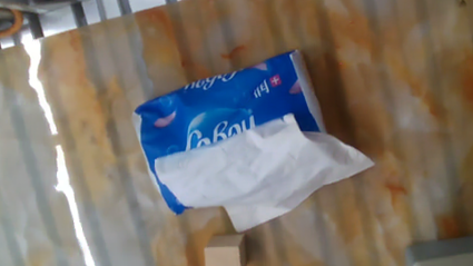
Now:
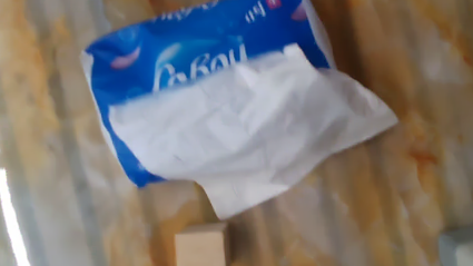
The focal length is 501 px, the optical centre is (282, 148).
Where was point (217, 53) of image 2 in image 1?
[233, 123]
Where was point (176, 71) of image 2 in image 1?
[202, 136]
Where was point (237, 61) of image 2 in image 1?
[248, 129]
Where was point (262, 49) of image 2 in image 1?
[267, 118]
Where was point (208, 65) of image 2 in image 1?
[226, 132]
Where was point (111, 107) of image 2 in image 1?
[156, 160]
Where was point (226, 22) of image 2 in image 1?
[240, 93]
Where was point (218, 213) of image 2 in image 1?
[236, 227]
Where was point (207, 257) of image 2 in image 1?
[227, 264]
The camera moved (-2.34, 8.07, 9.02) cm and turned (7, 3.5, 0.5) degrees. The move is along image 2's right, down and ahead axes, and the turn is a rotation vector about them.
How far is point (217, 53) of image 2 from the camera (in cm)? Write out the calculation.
In image 1: (233, 123)
Lens distortion: small
With the camera's turn undone = (233, 123) rotated by (-7, -3.5, -0.5) degrees = (202, 185)
Parallax in y = 185 - 53 = 132 px
Pixels from centre = 185 - 148 = 37 px
Depth = (focal length * move down - pixels from centre * move ahead) / parallax = (501 * 8.07 - 37 * 9.02) / 132 = (4043.07 - 333.74) / 132 = 3709.33 / 132 = 28.1 cm
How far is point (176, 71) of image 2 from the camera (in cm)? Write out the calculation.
In image 1: (202, 136)
Lens distortion: small
With the camera's turn undone = (202, 136) rotated by (-7, -3.5, -0.5) degrees = (170, 198)
Parallax in y = 198 - 71 = 127 px
Pixels from centre = 198 - 148 = 50 px
Depth = (focal length * move down - pixels from centre * move ahead) / parallax = (501 * 8.07 - 50 * 9.02) / 127 = (4043.07 - 451) / 127 = 3592.07 / 127 = 28.3 cm
